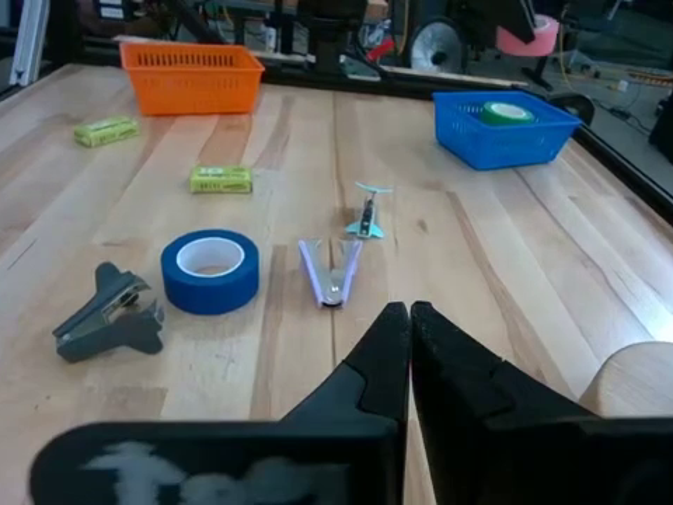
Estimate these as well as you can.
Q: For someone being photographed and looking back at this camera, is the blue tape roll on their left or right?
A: Right
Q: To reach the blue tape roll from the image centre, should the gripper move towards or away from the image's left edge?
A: Towards
